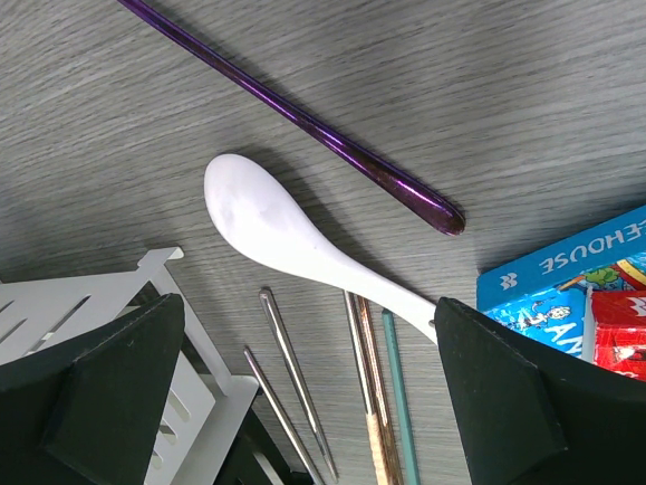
Seen from the camera, pixel column 482, row 113 lies at a depth of 14 centimeters.
The distance from the camera to pixel column 386, row 247 is 18 centimeters.
From pixel column 386, row 247 to pixel column 100, row 399 it is 12 centimeters.
From the lens, pixel column 597, row 338 is about 13 centimeters away.
The additional distance from the camera to pixel column 217, row 260, beyond pixel column 392, row 25, is 8 centimeters.
Measured from the camera, the farther of pixel column 100, row 399 and pixel column 320, row 426 is pixel column 320, row 426.
The Euclidean distance from pixel column 320, row 426 to pixel column 392, row 25 measures 23 centimeters.
A string stretched from pixel column 217, row 260 to pixel column 482, row 113 would measure 14 centimeters.
